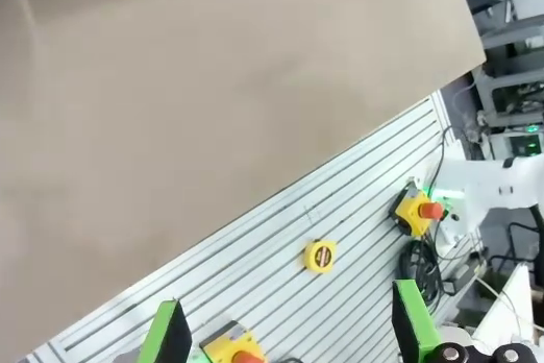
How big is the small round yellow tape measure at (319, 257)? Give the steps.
Real size ~ 5.7 cm
Opposite edges: (318, 272), (321, 241)
Size in pixels = sqrt((321 - 318)**2 + (272 - 241)**2) = 31 px
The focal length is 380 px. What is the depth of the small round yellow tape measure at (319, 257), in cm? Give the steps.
Depth = focal length * real size / size in pixels = 380 * 5.7 / 31 = 69.9 cm
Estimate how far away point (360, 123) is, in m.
0.575
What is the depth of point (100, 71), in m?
0.366
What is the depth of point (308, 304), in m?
0.701
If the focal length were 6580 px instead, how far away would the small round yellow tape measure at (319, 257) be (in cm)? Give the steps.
Depth = focal length * real size / size in pixels = 6580 * 5.7 / 31 = 1209.9 cm
